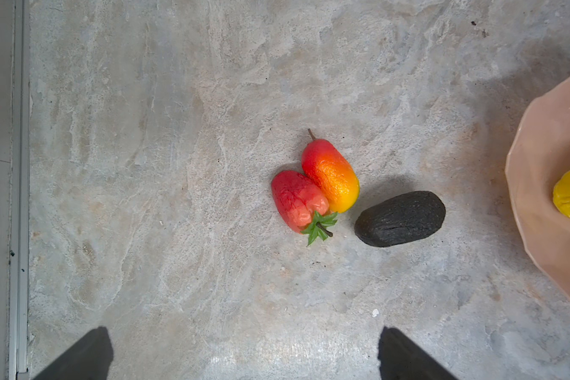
<question>Making a two-panel strip of the black speckled oval avocado and the strawberry at column 301, row 202 arranged as they are in the photo, which panel goes on the right, the strawberry at column 301, row 202 or the black speckled oval avocado?</question>
<answer>the black speckled oval avocado</answer>
<question>Suppose someone exchanges the positions of the black speckled oval avocado and the strawberry at column 301, row 202; where would the black speckled oval avocado sit relative to the strawberry at column 301, row 202 in the photo, right or left?</question>
<answer>left</answer>
